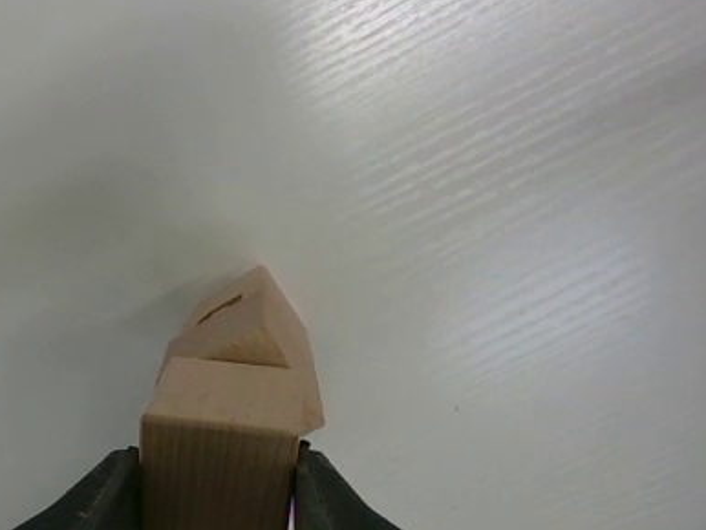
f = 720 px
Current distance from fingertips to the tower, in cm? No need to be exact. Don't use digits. Three centimetres
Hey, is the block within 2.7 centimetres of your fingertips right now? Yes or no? Yes
